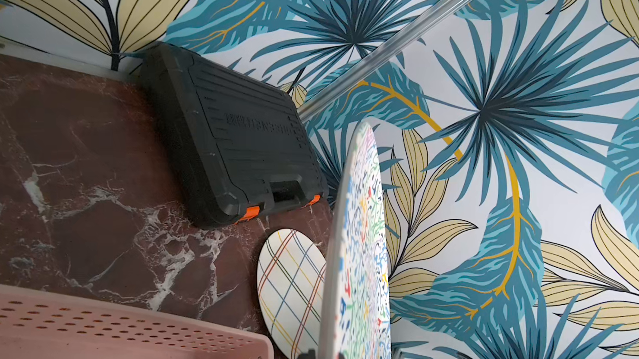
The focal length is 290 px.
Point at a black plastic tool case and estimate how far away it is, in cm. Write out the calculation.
Location: (231, 132)
Edge pixels: (207, 59), (262, 214)
Size in pixels = sqrt((262 - 207)**2 + (214 - 59)**2) = 164 px
True size ~ 27.2 cm
Depth = focal length * true size / size in pixels = 290 * 27.2 / 164 = 48.1 cm
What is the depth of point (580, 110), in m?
0.624
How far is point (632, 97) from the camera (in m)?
0.585
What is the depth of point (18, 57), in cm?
35.5
